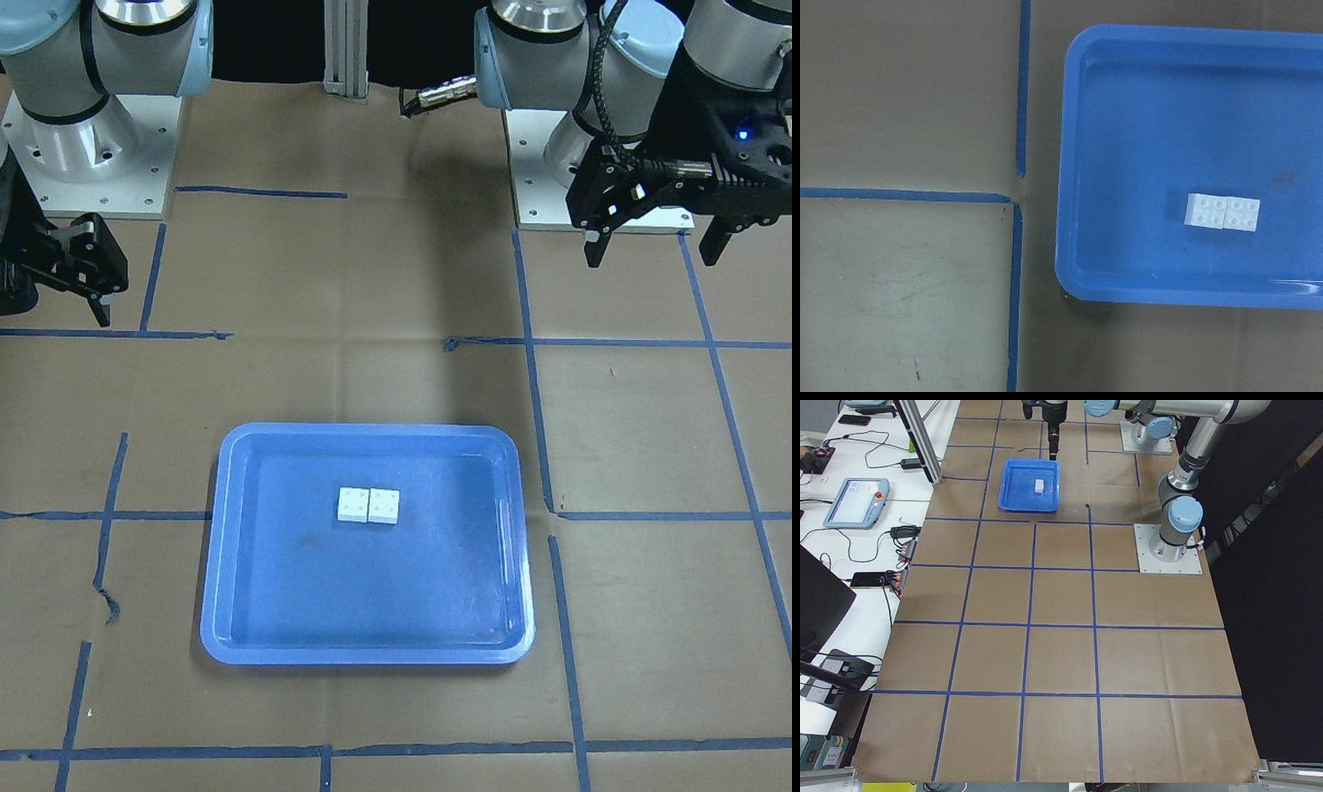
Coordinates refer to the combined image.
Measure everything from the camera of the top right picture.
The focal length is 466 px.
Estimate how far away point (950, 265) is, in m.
0.494
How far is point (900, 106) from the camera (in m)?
0.478
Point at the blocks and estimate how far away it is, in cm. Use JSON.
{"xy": [1222, 212], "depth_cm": 46.5}
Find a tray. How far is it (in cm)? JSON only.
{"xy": [1081, 283], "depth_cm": 46.7}
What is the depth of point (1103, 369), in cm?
50.4
